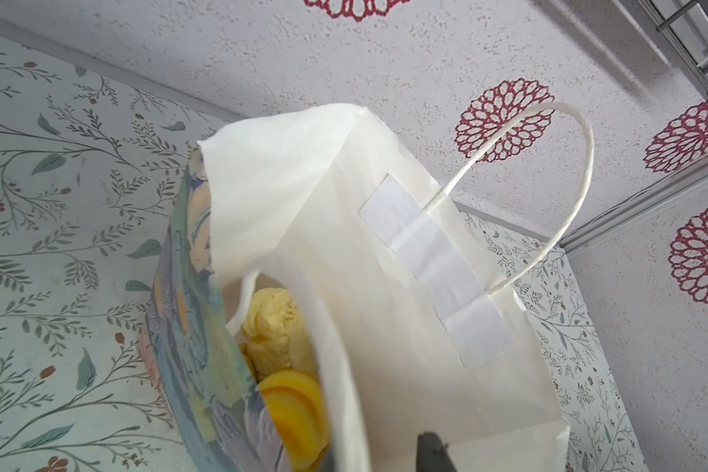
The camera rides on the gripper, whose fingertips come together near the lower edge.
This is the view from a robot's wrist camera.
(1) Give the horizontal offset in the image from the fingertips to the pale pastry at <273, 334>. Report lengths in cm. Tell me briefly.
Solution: Should be 9.3 centimeters to the left.
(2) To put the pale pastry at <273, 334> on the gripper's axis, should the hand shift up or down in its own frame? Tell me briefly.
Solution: It's down in the gripper's frame.
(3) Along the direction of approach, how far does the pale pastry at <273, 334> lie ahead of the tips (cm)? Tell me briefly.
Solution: It's 17.5 centimeters.
